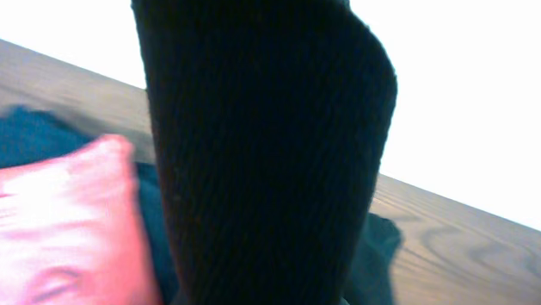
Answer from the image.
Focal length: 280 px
Give me the range from the camera to the red cloth at pixel x=58, y=230. (Unit: m)
Answer: 0.219
need distance the spot at x=495, y=101 to the red cloth at pixel x=58, y=230
(Unit: m)
Answer: 0.489
Please give distance of the spot at x=20, y=220 from the spot at x=481, y=121. (Unit: m)
Answer: 0.520
How much deeper does the spot at x=482, y=294 sit in the image than the spot at x=20, y=220? (Unit: m)
Answer: 0.234
I want to know how far the spot at x=414, y=163 is from the camera. (Unit: m)
Answer: 0.474
